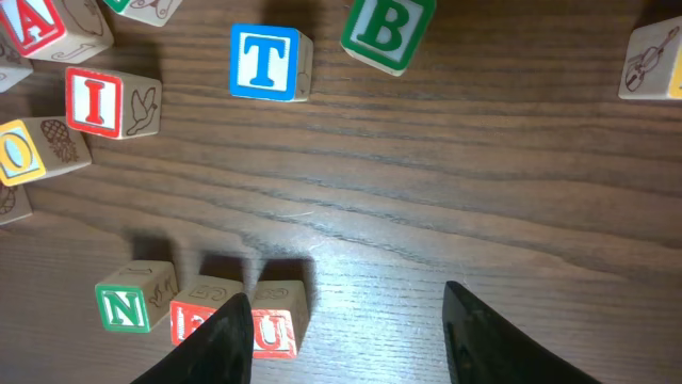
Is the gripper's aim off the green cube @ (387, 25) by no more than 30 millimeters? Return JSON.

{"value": false}

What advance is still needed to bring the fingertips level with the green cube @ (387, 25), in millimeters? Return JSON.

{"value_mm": 81}

